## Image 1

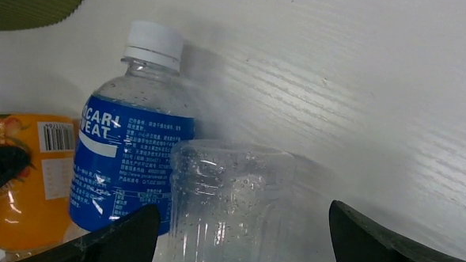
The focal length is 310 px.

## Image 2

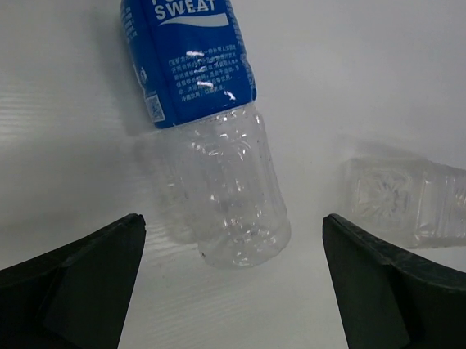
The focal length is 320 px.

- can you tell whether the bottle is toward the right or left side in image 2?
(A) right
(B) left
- A
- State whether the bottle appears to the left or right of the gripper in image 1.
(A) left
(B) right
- A
